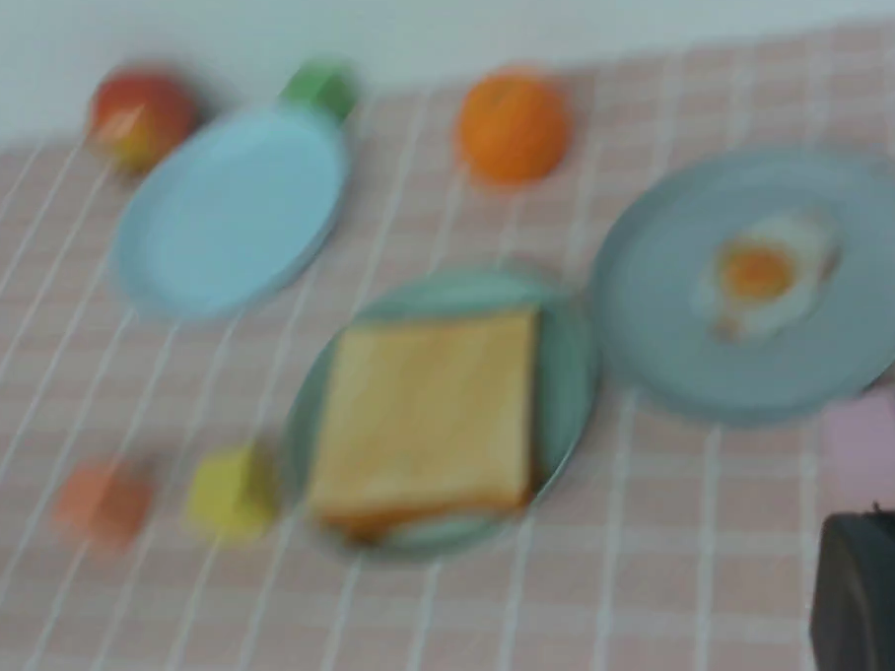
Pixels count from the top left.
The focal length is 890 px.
Operator: Let's figure out how wide the orange at 512,119 is. Report lengths in centimetres. Use a full sentence.
Robot: The real width of the orange at 512,119 is roughly 7.5 cm.
Operator: Width across the egg, please. Report lengths in centimetres. Use a full sentence.
Robot: The span of the egg from edge to edge is 8.9 cm.
Operator: which one is more distant the green block or the orange at 512,119
Use a full sentence.
Robot: Comparing the orange at 512,119 and the green block, the more distant object is the green block.
Operator: How far from the camera would you say the egg is? Report lengths in centimetres. Use a full sentence.
Robot: From the viewpoint of this photo, the egg is 50.7 cm away.
